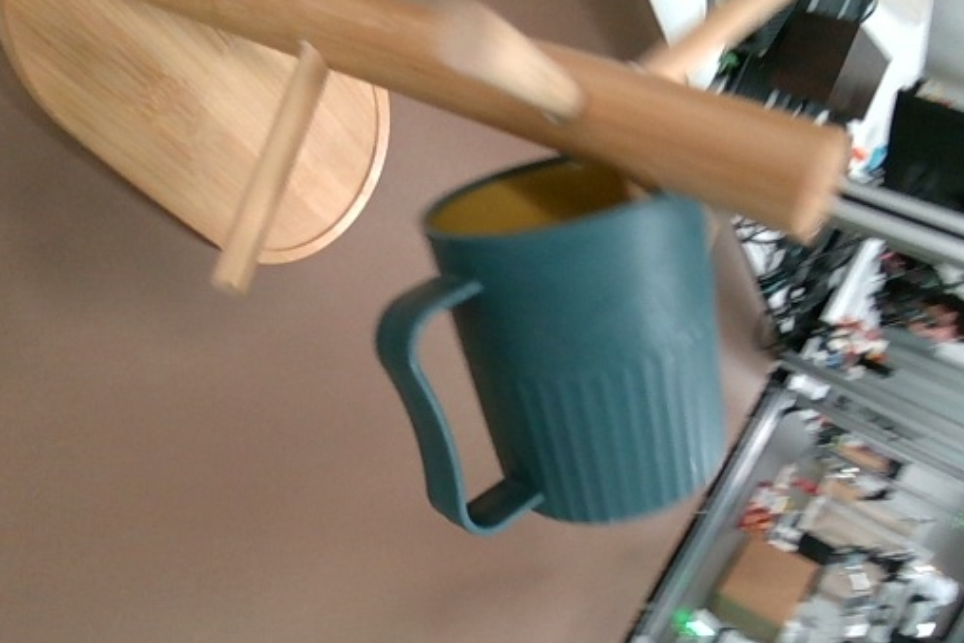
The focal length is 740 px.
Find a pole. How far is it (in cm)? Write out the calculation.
Pixel: (464, 63)
Edge pixels: (490, 85), (521, 33)
Size in the image = sqrt((521 - 490)**2 + (85 - 33)**2) = 61 px
Physical size ~ 1.2 cm
Distance from the camera = focal length * physical size / size in the image = 740 * 1.2 / 61 = 14.6 cm
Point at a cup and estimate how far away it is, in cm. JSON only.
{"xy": [601, 371], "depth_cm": 19.4}
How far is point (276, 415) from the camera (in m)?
0.48
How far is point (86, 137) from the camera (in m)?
0.30
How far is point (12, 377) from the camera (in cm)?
32.8
